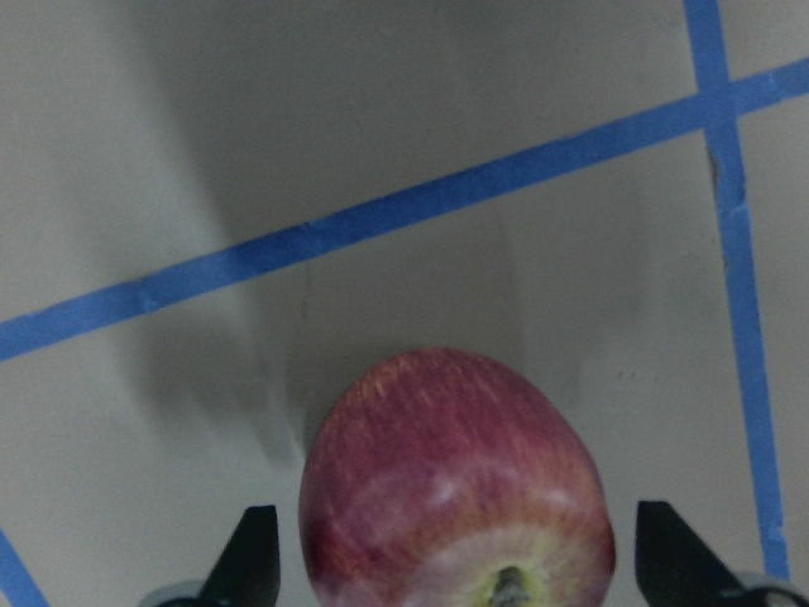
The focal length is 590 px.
* **EE-frame vertical error the apple:** 0.022 m up.
* **the apple lateral offset from jaws:** 0.003 m left.
* **the apple depth value:** 0.123 m.
